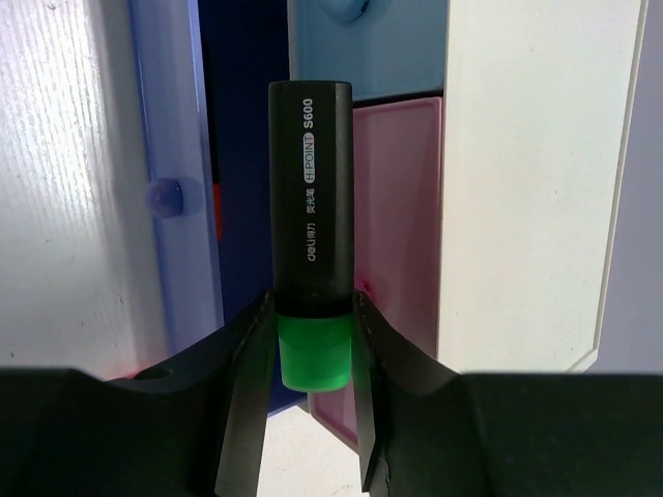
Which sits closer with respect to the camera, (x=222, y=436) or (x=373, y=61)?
(x=222, y=436)

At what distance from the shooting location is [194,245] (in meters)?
0.181

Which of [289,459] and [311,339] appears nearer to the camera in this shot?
[311,339]

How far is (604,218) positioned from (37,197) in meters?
0.297

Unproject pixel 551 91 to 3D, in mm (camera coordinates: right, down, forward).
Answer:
(90, -67, 165)

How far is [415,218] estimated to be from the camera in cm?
13.4

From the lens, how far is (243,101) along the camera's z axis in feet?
0.800

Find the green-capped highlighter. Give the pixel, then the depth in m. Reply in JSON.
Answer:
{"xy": [311, 197], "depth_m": 0.126}

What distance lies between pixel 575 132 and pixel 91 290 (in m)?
0.251

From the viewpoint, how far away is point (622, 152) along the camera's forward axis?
0.227 metres

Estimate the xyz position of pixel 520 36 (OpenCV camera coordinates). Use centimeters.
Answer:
(6.7, -7.7, 14.2)

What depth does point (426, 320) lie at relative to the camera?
14.0cm

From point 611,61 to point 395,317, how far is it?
0.172 m

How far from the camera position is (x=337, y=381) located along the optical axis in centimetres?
14.4

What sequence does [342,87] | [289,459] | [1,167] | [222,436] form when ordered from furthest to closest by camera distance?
[289,459] > [1,167] > [342,87] > [222,436]

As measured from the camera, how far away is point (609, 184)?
0.224 meters

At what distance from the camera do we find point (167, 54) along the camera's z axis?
0.169 m

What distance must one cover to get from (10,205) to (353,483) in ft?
1.156
